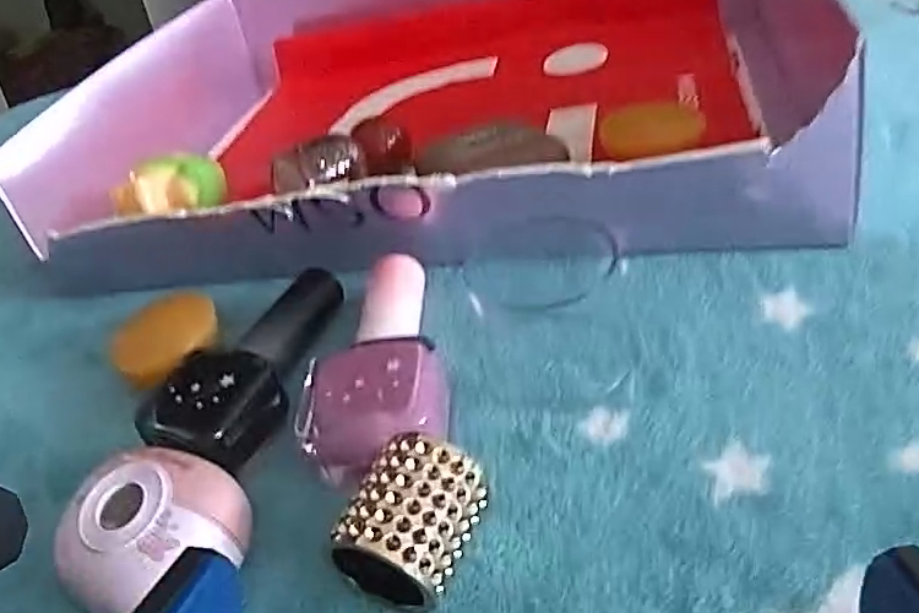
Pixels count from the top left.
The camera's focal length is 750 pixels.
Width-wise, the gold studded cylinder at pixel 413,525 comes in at 24 mm.
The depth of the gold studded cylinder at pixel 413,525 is 137 mm.
